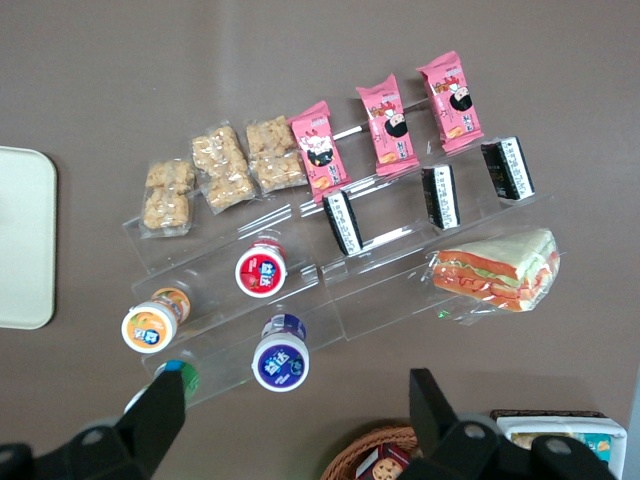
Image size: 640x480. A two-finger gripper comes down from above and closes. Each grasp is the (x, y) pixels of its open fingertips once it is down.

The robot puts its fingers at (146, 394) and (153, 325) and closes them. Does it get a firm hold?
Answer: No

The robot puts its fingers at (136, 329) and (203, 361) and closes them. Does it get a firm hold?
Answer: No

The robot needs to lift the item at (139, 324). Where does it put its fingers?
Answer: [[132, 296], [182, 344]]

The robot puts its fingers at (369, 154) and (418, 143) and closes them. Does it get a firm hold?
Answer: No

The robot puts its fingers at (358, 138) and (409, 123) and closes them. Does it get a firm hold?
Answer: Yes

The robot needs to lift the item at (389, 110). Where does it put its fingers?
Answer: [[359, 138], [410, 127]]

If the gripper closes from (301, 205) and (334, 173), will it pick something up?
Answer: No

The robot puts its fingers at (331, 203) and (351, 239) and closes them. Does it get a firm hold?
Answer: No

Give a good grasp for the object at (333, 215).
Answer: [[321, 228], [361, 214]]

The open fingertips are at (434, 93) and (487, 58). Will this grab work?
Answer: No

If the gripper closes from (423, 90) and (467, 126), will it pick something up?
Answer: No

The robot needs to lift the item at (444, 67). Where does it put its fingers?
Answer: [[419, 118], [472, 97]]

